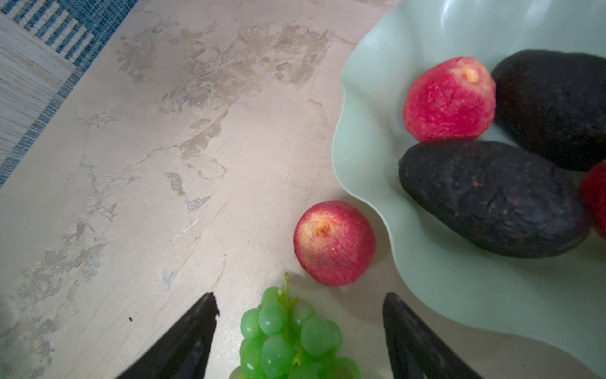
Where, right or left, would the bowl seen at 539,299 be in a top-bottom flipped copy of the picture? right
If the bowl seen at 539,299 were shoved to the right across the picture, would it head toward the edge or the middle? the edge
